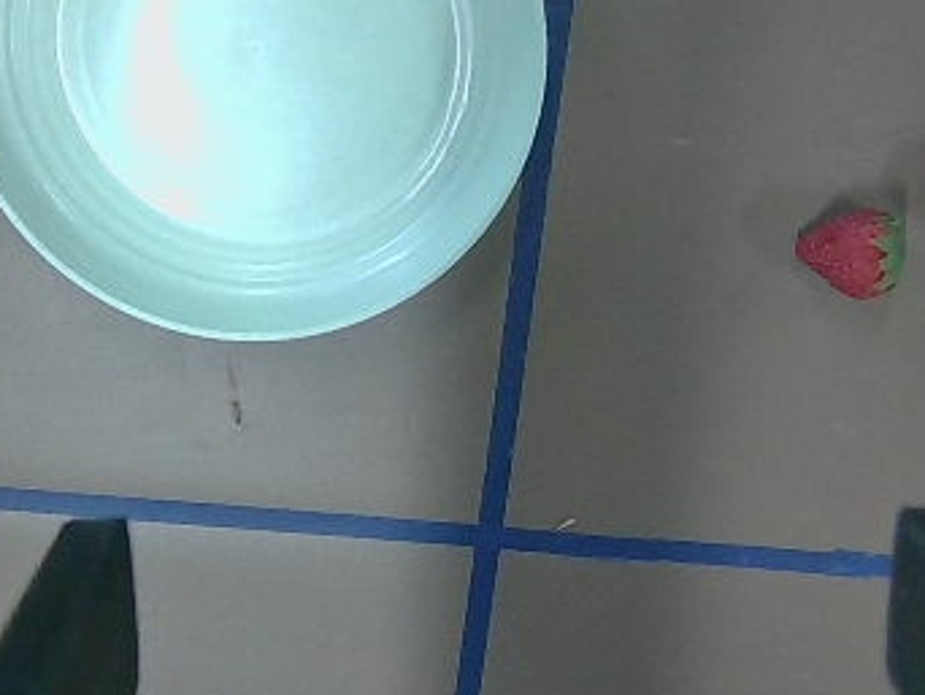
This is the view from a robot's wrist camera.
Q1. is the small red green-capped strawberry at 850,250 within 70 cm of the gripper fingertips, measured straight-line?
A1. Yep

Q2. I need the plate at 250,36 at the small red green-capped strawberry at 850,250. Do I move it left or right in the picture?
A2. right

Q3. Image-space vertical direction needed to move the small red green-capped strawberry at 850,250 onto the plate at 250,36: up or down?
A3. up

